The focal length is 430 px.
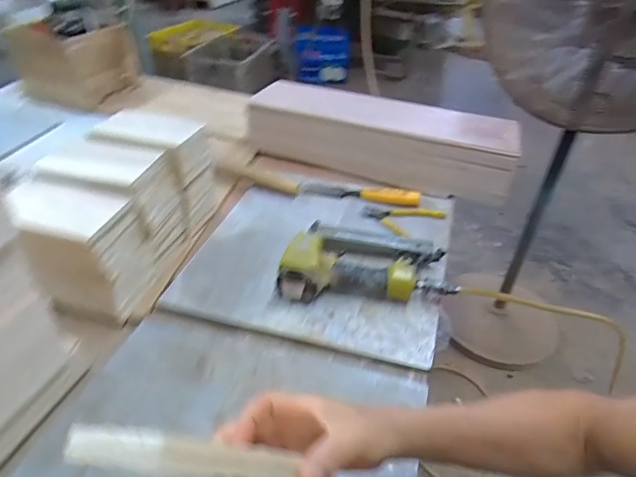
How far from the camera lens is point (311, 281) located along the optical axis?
0.614 m

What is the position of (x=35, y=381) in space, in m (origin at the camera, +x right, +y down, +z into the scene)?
(-0.297, 0.151, 0.476)

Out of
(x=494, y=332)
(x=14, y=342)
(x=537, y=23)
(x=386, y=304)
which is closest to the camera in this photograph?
(x=14, y=342)

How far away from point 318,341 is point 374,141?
0.436m

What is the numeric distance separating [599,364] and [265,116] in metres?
1.230

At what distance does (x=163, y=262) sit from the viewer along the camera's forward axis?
2.265 feet

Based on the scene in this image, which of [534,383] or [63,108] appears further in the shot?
[534,383]

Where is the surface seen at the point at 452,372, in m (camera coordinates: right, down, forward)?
(0.418, 0.417, 1.322)

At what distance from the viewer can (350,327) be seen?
0.603 metres

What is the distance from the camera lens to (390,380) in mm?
545

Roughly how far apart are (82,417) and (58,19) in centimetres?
114.7

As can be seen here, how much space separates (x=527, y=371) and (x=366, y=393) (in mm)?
1011

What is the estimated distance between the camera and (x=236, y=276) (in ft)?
2.240

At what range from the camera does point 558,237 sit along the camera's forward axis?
1789mm

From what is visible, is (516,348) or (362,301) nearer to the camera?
(362,301)

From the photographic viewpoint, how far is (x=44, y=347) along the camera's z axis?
0.476 metres

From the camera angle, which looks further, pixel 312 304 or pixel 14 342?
pixel 312 304

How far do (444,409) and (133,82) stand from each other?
4.134ft

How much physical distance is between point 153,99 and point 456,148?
2.921 feet

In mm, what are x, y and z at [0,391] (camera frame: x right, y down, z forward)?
(-307, 149, 440)

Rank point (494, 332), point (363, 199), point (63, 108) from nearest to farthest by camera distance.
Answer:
1. point (363, 199)
2. point (63, 108)
3. point (494, 332)

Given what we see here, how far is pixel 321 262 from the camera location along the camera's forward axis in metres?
0.647

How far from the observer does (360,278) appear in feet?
2.046
